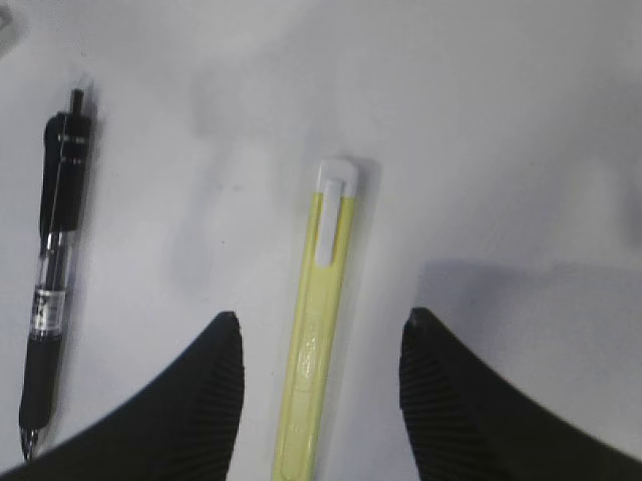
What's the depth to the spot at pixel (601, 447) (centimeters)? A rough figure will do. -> 7
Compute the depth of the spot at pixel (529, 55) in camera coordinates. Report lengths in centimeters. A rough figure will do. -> 16
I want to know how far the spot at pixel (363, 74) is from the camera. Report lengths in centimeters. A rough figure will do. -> 17
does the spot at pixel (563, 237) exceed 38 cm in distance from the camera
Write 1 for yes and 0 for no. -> 0
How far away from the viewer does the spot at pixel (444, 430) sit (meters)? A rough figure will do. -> 0.09
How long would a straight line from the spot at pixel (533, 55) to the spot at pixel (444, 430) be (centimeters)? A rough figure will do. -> 13
